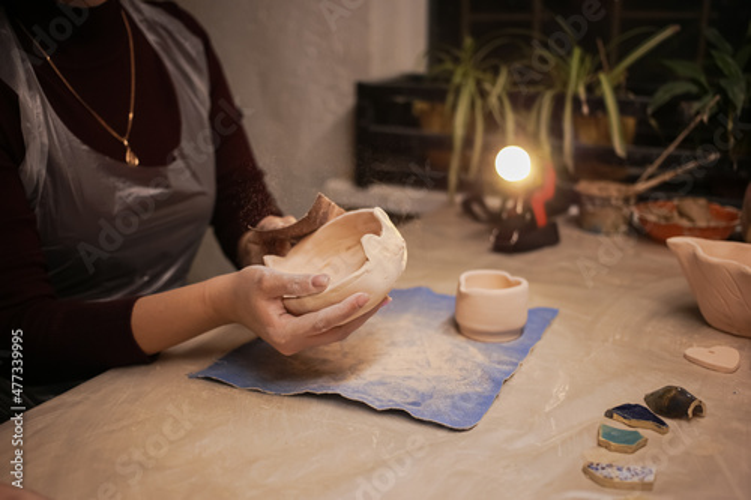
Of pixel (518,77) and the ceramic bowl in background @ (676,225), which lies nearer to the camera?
the ceramic bowl in background @ (676,225)
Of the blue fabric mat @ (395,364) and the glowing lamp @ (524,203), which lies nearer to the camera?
the blue fabric mat
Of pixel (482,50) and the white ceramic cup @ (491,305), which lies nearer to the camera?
the white ceramic cup @ (491,305)
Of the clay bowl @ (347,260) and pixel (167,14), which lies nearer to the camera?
the clay bowl @ (347,260)
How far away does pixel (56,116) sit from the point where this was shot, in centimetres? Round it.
around 122 cm
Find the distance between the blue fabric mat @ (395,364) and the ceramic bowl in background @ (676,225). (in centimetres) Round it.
around 53 cm
